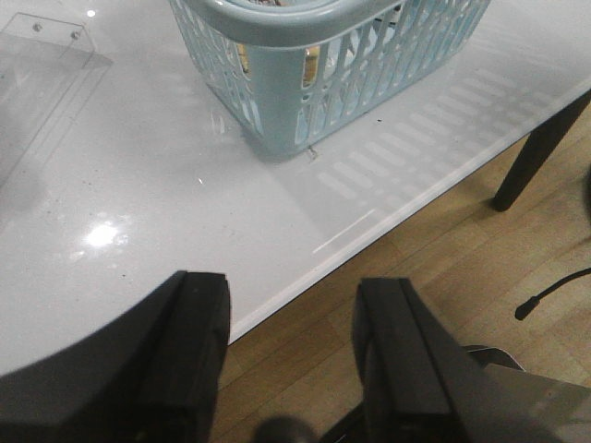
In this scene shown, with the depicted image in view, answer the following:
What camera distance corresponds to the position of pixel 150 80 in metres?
0.467

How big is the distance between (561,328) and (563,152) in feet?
1.767

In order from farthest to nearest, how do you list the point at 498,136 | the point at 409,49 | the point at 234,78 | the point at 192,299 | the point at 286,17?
the point at 498,136
the point at 409,49
the point at 234,78
the point at 286,17
the point at 192,299

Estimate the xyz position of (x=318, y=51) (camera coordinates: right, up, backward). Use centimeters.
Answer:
(1.5, 10.4, -31.6)

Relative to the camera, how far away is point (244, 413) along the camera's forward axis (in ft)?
3.263

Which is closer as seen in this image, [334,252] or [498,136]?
[334,252]

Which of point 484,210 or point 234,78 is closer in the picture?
point 234,78

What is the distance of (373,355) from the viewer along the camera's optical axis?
0.089 m

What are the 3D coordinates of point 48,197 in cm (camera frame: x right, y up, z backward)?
(-21.7, 0.3, -40.1)

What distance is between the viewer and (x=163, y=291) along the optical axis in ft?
0.335

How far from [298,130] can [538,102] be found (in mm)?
255

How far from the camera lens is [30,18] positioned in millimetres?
511

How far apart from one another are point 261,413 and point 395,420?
102.1 centimetres

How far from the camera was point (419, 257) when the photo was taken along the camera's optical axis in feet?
3.959

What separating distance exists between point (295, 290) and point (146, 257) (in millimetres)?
126

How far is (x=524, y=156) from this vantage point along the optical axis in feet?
3.430

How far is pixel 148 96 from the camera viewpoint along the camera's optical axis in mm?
457

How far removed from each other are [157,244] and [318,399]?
766mm

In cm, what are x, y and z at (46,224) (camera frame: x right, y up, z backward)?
(-21.2, -2.0, -38.8)

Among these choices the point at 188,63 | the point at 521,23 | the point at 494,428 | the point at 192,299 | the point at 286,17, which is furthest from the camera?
the point at 521,23

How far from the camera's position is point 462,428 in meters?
0.067

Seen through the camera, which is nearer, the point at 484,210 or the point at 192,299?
the point at 192,299

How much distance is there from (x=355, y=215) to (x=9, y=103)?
358 millimetres
